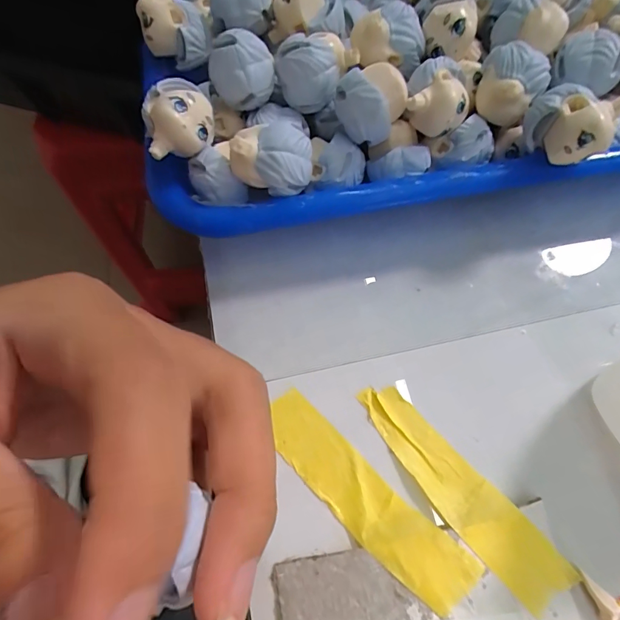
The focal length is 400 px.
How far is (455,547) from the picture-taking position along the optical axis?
0.399 ft

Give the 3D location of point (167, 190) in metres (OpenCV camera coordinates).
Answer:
(-0.051, -0.043, 0.146)

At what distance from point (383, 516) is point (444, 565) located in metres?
0.02

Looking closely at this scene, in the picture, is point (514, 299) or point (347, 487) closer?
point (347, 487)

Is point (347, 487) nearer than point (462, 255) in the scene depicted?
Yes

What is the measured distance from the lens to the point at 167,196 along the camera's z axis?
0.477 feet

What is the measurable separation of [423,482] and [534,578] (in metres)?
0.04

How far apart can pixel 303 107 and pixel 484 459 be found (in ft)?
0.47

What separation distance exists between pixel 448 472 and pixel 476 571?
1.14 inches

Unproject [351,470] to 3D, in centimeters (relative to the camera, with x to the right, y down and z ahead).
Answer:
(1.4, 5.5, 13.4)

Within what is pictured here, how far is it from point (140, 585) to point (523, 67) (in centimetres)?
17.8

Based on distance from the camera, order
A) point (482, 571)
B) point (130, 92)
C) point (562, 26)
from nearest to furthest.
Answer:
1. point (482, 571)
2. point (562, 26)
3. point (130, 92)

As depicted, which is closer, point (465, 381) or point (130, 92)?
point (465, 381)

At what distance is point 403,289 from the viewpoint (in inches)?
6.24

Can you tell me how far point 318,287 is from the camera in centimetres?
16.0

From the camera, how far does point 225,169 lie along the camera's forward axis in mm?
143

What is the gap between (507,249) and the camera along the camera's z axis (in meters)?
0.16

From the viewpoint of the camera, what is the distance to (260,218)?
141 millimetres

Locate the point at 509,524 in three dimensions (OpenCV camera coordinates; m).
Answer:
(0.064, 0.069, 0.124)

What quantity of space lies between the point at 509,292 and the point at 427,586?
0.11 metres

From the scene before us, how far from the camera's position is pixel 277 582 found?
0.12m

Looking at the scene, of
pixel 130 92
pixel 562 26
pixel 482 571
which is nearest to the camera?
pixel 482 571

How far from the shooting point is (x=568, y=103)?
128 mm
